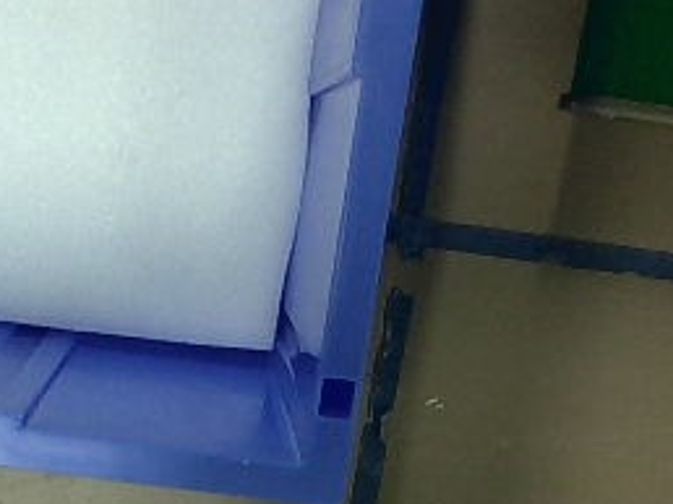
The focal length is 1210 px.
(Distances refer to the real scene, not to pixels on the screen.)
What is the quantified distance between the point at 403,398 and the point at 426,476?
32 millimetres

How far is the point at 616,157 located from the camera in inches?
17.70

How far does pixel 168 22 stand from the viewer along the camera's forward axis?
400 mm

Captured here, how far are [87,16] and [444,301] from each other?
0.161 meters

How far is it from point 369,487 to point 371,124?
18.6cm

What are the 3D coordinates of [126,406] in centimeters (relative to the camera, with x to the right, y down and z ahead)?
(-6.0, 4.4, 34.2)

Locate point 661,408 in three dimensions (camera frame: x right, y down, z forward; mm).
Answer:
(118, 58, 460)

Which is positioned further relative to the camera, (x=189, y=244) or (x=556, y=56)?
(x=556, y=56)

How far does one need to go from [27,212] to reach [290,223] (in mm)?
88

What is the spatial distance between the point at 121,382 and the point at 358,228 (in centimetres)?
10.1

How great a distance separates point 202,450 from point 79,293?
111mm

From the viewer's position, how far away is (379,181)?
0.311m

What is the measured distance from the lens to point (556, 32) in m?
0.443

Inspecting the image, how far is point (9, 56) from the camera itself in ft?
1.297

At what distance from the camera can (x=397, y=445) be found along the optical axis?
45.2 centimetres

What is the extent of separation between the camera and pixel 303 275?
37.1 centimetres

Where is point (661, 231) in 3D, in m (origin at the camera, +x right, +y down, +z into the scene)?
(0.114, -0.006, 0.454)

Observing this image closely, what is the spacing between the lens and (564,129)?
44.7 cm

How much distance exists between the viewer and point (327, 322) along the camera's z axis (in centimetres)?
31.6
